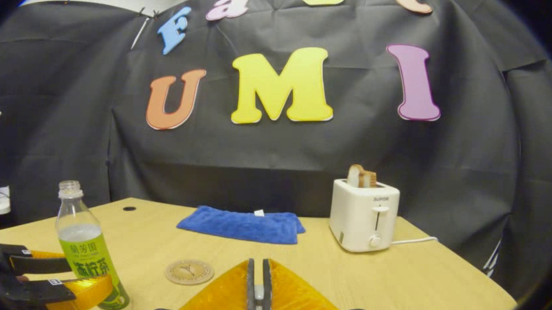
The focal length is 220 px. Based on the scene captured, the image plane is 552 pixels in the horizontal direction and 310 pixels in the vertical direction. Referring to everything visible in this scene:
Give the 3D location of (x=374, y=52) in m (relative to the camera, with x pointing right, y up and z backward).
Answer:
(0.349, 0.412, -0.595)

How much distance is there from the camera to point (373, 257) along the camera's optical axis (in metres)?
0.371

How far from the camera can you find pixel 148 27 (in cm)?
93.7

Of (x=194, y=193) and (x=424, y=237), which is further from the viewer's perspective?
(x=194, y=193)

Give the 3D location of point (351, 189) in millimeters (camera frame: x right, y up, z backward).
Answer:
(169, -85, -440)

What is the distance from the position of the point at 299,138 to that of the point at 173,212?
1.723 feet

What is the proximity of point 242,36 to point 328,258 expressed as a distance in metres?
0.950

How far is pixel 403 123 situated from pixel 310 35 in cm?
49.8

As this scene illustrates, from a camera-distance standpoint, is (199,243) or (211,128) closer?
(199,243)

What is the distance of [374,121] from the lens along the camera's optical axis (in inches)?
23.28

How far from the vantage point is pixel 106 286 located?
0.434 feet

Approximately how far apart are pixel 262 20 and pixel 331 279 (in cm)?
104.6

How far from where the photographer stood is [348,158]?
0.623 m

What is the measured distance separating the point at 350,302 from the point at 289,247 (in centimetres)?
24.3

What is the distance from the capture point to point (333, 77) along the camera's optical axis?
0.643 m

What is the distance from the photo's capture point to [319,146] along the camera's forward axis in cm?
65.1

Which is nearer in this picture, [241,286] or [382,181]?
[241,286]

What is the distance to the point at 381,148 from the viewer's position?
0.592 m

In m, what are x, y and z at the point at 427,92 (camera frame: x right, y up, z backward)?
(0.482, 0.236, -0.510)

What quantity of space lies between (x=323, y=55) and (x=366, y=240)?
0.664 meters

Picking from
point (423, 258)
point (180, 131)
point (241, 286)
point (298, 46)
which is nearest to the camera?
point (241, 286)

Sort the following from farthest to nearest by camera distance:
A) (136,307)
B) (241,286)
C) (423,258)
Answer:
(423,258) > (136,307) > (241,286)

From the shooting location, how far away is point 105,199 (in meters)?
0.808
